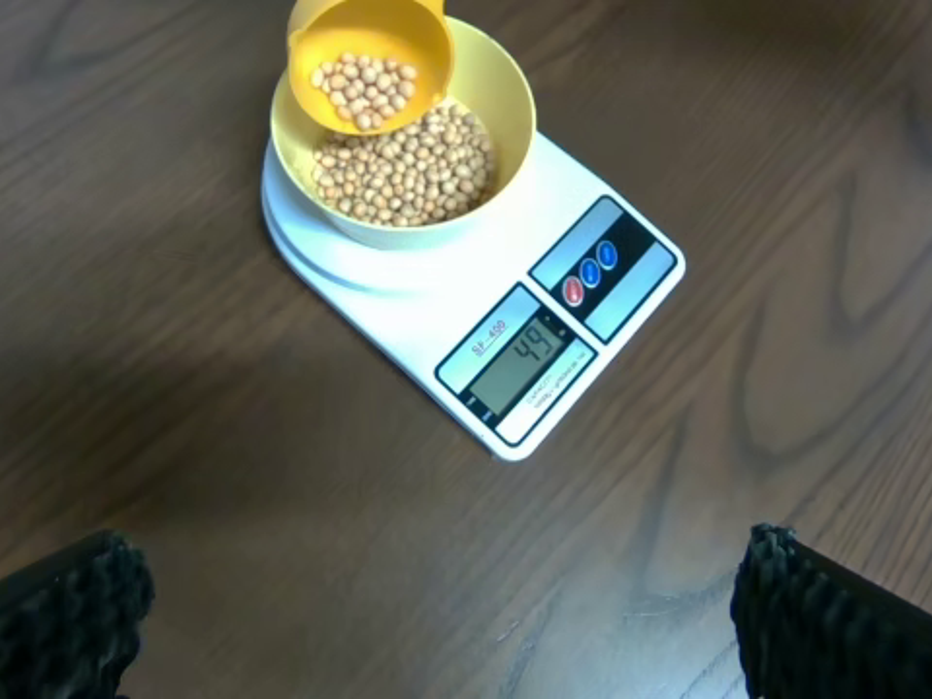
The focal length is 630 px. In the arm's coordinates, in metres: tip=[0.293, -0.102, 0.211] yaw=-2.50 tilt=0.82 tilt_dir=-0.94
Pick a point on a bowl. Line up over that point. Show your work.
Bowl: pixel (492, 90)
Spot straight below the gripper: (434, 583)
Offset right in the picture ≈ 0.024 m
Offset up in the picture ≈ 0.228 m
Picture right, in the arm's axes = (cos(yaw), sin(yaw)) = (cos(-2.50), sin(-2.50)) = (-0.801, -0.598)
Picture up, in the arm's axes = (-sin(yaw), cos(yaw)) = (0.598, -0.801)
Move = offset right × picture right + offset up × picture up = 0.024 × (-0.801, -0.598) + 0.228 × (0.598, -0.801) = (0.117, -0.197) m
New position = tip + move = (0.293, -0.102) + (0.117, -0.197) = (0.410, -0.299) m
Length of the move = √(0.117² + (-0.197)²) = 0.229 m
Already lined up (within 0.02 m)? 0.229 ≥ 0.02, so no
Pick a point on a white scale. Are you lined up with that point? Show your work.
White scale: pixel (505, 311)
Spot straight below the gripper: (434, 583)
Offset right in the picture ≈ 0.034 m
Offset up in the picture ≈ 0.129 m
Picture right, in the arm's axes = (cos(yaw), sin(yaw)) = (cos(-2.50), sin(-2.50)) = (-0.801, -0.598)
Picture up, in the arm's axes = (-sin(yaw), cos(yaw)) = (0.598, -0.801)
Move = offset right × picture right + offset up × picture up = 0.034 × (-0.801, -0.598) + 0.129 × (0.598, -0.801) = (0.050, -0.124) m
New position = tip + move = (0.293, -0.102) + (0.050, -0.124) = (0.343, -0.226) m
Length of the move = √(0.050² + (-0.124)²) = 0.134 m
Lined up (within 0.02 m)? 0.134 ≥ 0.02, so no
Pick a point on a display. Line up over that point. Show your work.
Display: pixel (517, 366)
Spot straight below the gripper: (434, 583)
Offset right in the picture ≈ 0.040 m
Offset up in the picture ≈ 0.101 m
Picture right, in the arm's axes = (cos(yaw), sin(yaw)) = (cos(-2.50), sin(-2.50)) = (-0.801, -0.598)
Picture up, in the arm's axes = (-sin(yaw), cos(yaw)) = (0.598, -0.801)
Move = offset right × picture right + offset up × picture up = 0.040 × (-0.801, -0.598) + 0.101 × (0.598, -0.801) = (0.028, -0.105) m
New position = tip + move = (0.293, -0.102) + (0.028, -0.105) = (0.321, -0.207) m
Length of the move = √(0.028² + (-0.105)²) = 0.109 m
Already lined up (within 0.02 m)? 0.109 ≥ 0.02, so no
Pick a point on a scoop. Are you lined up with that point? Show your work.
Scoop: pixel (397, 30)
Spot straight below the gripper: (434, 583)
Offset right in the picture ≈ -0.020 m
Offset up in the picture ≈ 0.220 m
Picture right, in the arm's axes = (cos(yaw), sin(yaw)) = (cos(-2.50), sin(-2.50)) = (-0.801, -0.598)
Picture up, in the arm's axes = (-sin(yaw), cos(yaw)) = (0.598, -0.801)
Move = offset right × picture right + offset up × picture up = -0.020 × (-0.801, -0.598) + 0.220 × (0.598, -0.801) = (0.148, -0.164) m
New position = tip + move = (0.293, -0.102) + (0.148, -0.164) = (0.441, -0.266) m
Length of the move = √(0.148² + (-0.164)²) = 0.221 m
Lined up (within 0.02 m)? 0.221 ≥ 0.02, so no
